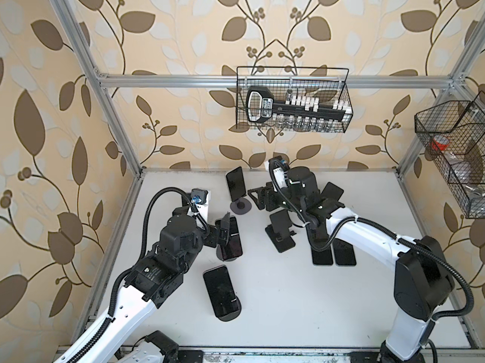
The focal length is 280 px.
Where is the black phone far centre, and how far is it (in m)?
(235, 173), 0.976 m
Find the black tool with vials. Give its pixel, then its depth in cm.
(298, 111), 85.6 cm
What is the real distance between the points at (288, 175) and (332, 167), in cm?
64.0
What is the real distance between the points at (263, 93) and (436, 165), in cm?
55.2
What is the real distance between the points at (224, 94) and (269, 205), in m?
0.475
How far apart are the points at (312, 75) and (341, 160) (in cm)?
42.4
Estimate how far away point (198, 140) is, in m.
1.148
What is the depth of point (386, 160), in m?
1.224
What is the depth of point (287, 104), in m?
0.845
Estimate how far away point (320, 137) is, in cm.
114.0
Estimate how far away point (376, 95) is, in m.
0.987
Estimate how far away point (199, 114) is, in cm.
105.2
